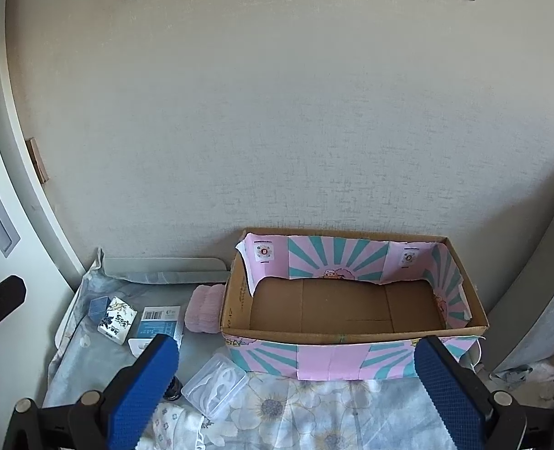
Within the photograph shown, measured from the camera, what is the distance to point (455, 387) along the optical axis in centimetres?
6.2

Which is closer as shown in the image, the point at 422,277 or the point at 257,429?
the point at 257,429

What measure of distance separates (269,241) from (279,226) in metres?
0.03

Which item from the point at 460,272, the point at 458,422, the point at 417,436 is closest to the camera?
the point at 458,422

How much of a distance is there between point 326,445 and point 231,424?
0.386 feet

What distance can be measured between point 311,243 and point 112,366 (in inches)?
14.34

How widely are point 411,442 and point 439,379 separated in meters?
0.28

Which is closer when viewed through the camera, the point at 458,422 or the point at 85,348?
the point at 458,422

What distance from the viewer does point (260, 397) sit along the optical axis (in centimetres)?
29.5

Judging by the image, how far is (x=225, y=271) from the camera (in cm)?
44.7

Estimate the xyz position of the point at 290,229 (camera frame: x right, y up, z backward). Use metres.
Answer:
(0.019, -0.006, -0.407)

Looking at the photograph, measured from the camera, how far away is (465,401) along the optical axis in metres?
0.06

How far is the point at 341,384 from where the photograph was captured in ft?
0.98

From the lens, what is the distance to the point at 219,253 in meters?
0.44

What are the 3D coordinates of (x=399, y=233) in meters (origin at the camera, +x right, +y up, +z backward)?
(0.182, -0.011, -0.389)

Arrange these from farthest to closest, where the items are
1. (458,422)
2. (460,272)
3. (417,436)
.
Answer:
(460,272), (417,436), (458,422)

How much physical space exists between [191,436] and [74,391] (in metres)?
0.22

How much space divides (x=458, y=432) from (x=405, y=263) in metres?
0.37

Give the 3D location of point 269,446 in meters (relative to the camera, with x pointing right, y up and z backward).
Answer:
(-0.012, -0.251, -0.246)

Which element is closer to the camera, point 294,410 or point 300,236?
point 294,410

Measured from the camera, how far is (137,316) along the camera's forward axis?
395 millimetres

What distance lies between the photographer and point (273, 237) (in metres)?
0.40

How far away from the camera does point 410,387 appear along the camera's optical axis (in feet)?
0.91
